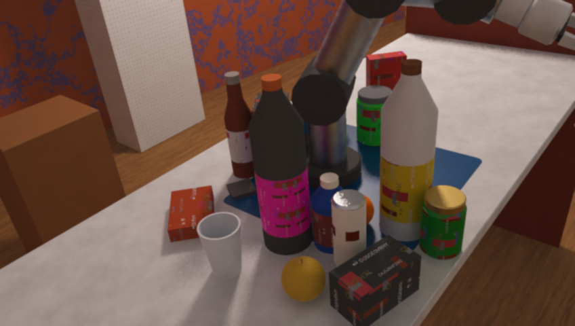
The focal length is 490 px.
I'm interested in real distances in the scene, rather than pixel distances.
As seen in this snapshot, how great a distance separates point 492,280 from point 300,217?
1203 millimetres

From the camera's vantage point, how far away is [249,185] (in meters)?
1.029

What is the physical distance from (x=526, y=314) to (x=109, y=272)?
1.359 meters

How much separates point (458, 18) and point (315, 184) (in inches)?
16.13

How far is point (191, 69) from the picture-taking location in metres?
2.871

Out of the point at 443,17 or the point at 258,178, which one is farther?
the point at 443,17

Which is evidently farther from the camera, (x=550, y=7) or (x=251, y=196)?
(x=251, y=196)

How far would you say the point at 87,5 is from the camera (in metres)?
2.413

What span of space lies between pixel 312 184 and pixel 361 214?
0.274 metres

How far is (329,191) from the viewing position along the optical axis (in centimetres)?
79.5

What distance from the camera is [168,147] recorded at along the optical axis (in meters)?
2.789

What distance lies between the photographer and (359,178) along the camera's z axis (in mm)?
1035

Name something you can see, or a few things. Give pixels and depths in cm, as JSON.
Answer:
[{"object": "jar", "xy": [443, 222], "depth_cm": 76.2}, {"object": "cup", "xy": [223, 248], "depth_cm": 76.7}, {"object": "can", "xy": [348, 225], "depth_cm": 74.6}, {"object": "box", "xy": [374, 281], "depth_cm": 68.5}]

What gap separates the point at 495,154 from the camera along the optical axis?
107.0 centimetres

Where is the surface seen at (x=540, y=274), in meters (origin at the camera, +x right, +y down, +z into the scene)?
(0.903, 0.398, 1.739)

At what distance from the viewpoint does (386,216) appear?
0.851 metres

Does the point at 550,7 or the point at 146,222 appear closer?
the point at 550,7

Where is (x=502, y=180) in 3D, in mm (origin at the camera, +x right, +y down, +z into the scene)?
(435, 35, 986)
